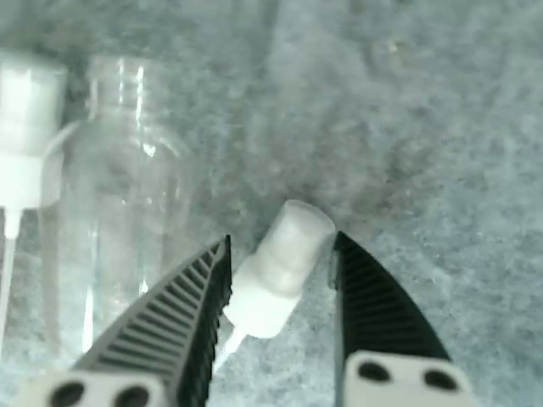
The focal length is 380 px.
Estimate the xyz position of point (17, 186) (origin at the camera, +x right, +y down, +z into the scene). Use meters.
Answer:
(-0.079, -0.006, 0.119)

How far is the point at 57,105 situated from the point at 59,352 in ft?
0.366

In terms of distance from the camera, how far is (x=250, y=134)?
123mm

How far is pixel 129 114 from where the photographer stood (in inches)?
4.91

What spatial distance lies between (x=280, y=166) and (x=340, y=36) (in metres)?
0.042

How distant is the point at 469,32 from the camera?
0.106 metres

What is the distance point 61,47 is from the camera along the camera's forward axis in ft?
0.387

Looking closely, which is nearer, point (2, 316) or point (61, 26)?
point (61, 26)

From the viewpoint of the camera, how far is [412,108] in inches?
4.52

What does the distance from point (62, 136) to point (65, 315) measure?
3.08 inches

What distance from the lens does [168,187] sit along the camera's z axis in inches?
5.26

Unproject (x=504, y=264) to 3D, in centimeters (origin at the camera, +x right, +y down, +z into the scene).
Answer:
(8.2, 2.0, 13.4)

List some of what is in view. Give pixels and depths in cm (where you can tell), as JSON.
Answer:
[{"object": "thin dip tube", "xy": [230, 348], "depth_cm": 15.6}, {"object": "clear bottle", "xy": [118, 196]}]

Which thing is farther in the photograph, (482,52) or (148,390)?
(482,52)

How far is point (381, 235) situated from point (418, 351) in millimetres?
54

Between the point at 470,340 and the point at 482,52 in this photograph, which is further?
the point at 470,340

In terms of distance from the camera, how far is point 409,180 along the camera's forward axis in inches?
4.87

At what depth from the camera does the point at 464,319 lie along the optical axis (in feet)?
0.474
